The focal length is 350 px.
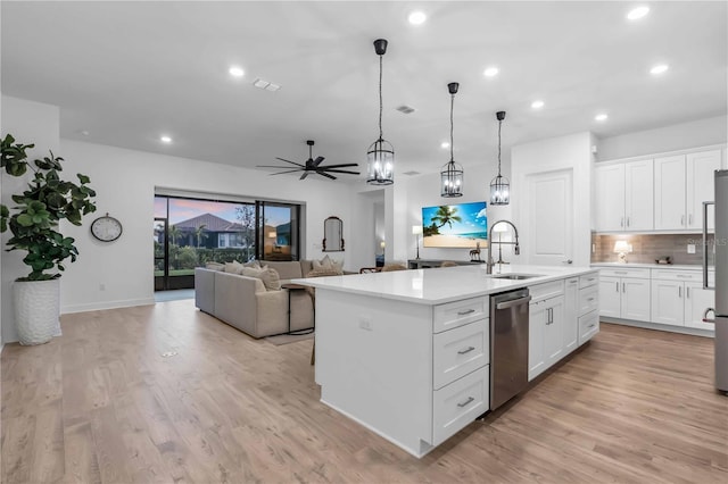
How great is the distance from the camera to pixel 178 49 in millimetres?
2975

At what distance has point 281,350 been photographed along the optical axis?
3.81 m

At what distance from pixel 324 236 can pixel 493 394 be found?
23.9ft

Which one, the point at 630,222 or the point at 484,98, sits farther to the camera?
the point at 630,222

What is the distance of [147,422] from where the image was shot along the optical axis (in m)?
2.27

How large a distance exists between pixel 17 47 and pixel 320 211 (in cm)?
651

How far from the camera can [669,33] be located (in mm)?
2756

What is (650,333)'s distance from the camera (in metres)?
4.56

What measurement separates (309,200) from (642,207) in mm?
6625

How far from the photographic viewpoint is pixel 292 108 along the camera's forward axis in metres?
4.32

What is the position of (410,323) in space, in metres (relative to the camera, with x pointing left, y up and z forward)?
(-0.26, -0.45, 1.96)

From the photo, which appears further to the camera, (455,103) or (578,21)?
(455,103)

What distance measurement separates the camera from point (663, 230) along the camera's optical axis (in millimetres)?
4758

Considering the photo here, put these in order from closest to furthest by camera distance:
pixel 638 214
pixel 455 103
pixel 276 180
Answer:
pixel 455 103 < pixel 638 214 < pixel 276 180

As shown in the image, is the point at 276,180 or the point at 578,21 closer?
the point at 578,21

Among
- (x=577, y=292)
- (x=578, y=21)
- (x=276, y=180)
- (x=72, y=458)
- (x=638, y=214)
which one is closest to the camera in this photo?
(x=72, y=458)

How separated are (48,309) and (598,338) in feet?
21.4

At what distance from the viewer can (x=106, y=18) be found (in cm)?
258

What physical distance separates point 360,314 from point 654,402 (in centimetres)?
229

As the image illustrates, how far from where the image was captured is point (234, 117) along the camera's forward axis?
4629 mm

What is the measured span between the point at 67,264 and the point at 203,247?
4.18 metres

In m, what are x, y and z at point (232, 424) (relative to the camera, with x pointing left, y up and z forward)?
(0.84, -1.17, 2.25)

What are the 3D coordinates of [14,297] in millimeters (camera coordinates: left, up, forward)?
(3888, -613, 3924)
